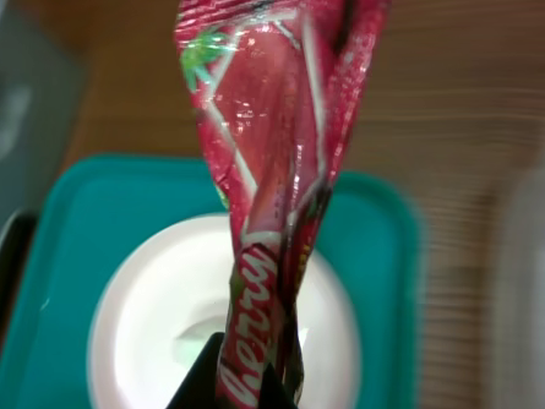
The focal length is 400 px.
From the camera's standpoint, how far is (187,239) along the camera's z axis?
11.56 inches

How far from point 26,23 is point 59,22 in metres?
0.111

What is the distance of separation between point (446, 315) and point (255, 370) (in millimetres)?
232

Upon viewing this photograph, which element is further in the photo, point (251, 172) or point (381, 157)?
point (381, 157)

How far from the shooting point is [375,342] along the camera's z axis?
0.267 m

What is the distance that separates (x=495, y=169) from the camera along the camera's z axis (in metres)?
0.290

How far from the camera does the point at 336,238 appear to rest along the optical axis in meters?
0.291

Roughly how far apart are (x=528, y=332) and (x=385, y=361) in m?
0.085

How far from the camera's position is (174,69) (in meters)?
0.365

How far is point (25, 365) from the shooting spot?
30.4 cm

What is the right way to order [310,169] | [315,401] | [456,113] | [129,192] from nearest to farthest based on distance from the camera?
[310,169] → [315,401] → [456,113] → [129,192]

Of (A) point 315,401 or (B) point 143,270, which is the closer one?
(A) point 315,401

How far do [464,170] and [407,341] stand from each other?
0.412ft

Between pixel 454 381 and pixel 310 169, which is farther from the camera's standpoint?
pixel 454 381

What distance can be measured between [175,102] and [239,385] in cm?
32.3

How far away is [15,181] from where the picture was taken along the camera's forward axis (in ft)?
1.037

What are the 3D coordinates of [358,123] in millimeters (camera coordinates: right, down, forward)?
(65, -63, 317)

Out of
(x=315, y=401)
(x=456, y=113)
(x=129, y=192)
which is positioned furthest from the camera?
(x=129, y=192)

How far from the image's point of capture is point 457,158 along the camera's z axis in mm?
296

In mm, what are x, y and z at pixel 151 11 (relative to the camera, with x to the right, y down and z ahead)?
(-122, -195, 390)

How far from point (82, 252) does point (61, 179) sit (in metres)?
0.069

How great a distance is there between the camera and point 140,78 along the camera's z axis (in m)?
0.369

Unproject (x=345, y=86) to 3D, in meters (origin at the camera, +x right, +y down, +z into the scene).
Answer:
(0.015, -0.025, 0.087)
